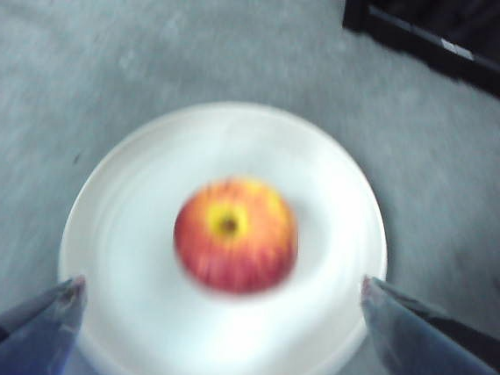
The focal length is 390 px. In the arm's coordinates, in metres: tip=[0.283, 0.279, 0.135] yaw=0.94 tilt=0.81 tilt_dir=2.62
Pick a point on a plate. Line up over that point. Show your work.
Plate: at (169, 342)
Spot straight below the gripper: (246, 334)
Gap right in the image ~ -0.008 m
Gap up in the image ~ -0.023 m
Image right, in the arm's axes = (cos(yaw), sin(yaw)) = (cos(0.94), sin(0.94)) = (0.590, 0.808)
Image up, in the arm's axes = (-sin(yaw), cos(yaw)) = (-0.808, 0.590)
Move = gap right * image right + gap up * image up = -0.008 * (0.590, 0.808) + (-0.023) * (-0.808, 0.590) = (0.014, -0.020) m
Goal = tip + move = (0.283, 0.279) + (0.014, -0.020) = (0.297, 0.259) m
Length of the move = sqrt(0.014**2 + (-0.020)**2) = 0.024 m
Lined up to begin with (within 0.02 m)? 0.024 >= 0.02, so no
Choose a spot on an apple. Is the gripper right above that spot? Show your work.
Apple: at (235, 228)
Spot straight below the gripper: (246, 334)
Gap right in the image ~ -0.001 m
Gap up in the image ~ 0.042 m
Image right, in the arm's axes = (cos(yaw), sin(yaw)) = (cos(0.94), sin(0.94)) = (0.590, 0.808)
Image up, in the arm's axes = (-sin(yaw), cos(yaw)) = (-0.808, 0.590)
Move = gap right * image right + gap up * image up = -0.001 * (0.590, 0.808) + 0.042 * (-0.808, 0.590) = (-0.035, 0.024) m
Goal = tip + move = (0.283, 0.279) + (-0.035, 0.024) = (0.248, 0.303) m
Length of the move = sqrt((-0.035)**2 + 0.024**2) = 0.042 m
Lined up (within 0.02 m)? 0.042 >= 0.02, so no
